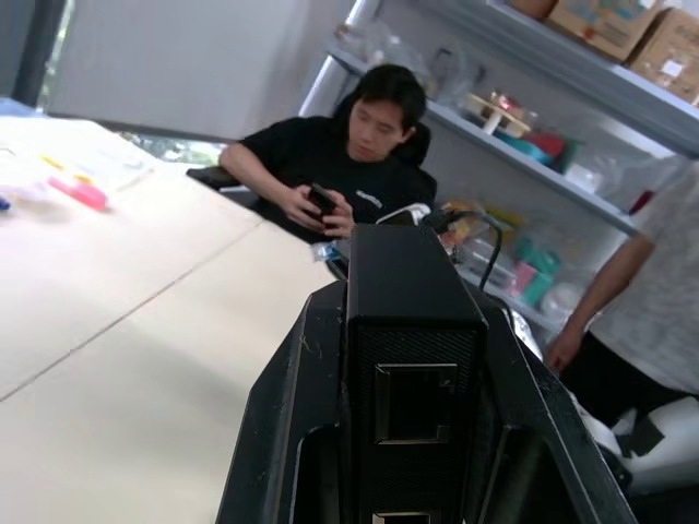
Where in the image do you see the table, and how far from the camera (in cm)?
column 218, row 268, 54.1 cm
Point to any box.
column 409, row 317
